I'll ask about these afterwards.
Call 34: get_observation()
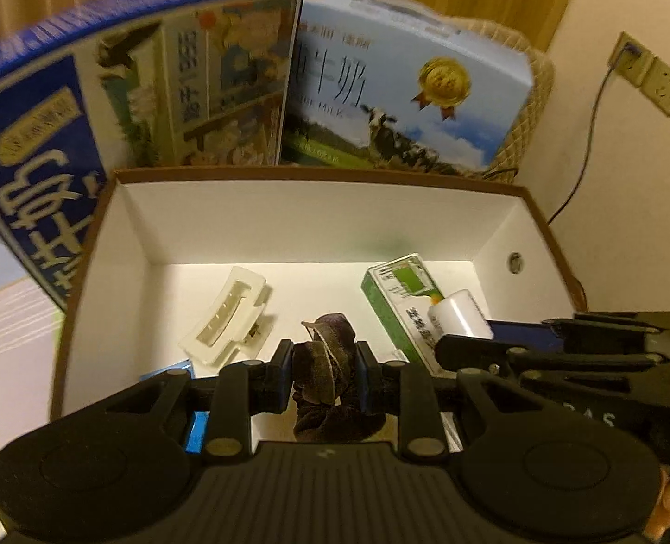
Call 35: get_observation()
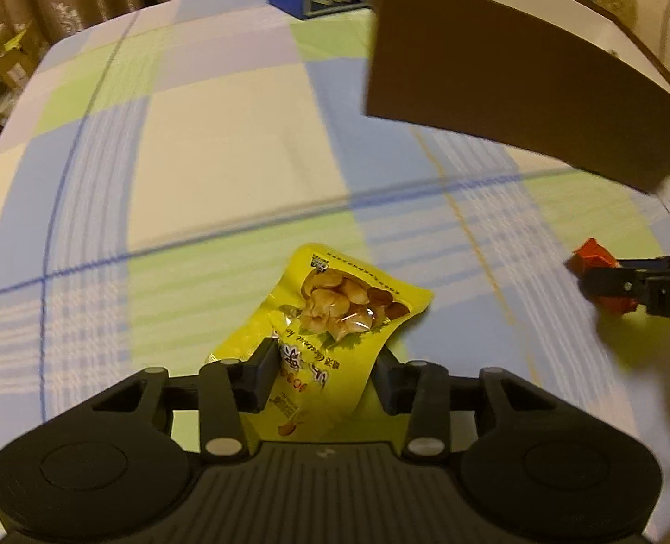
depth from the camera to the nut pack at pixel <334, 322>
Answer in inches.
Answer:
6.0 inches
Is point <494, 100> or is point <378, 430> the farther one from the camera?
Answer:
point <494, 100>
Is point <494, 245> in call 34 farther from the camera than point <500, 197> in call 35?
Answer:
yes
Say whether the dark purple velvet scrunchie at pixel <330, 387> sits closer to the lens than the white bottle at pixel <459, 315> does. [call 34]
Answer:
yes
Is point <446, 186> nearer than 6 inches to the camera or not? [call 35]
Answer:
no
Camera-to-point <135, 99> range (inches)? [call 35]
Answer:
10.0 inches
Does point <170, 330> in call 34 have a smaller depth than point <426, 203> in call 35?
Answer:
no
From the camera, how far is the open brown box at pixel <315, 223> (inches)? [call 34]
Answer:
11.0 inches
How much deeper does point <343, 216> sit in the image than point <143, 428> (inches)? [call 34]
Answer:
8.6 inches
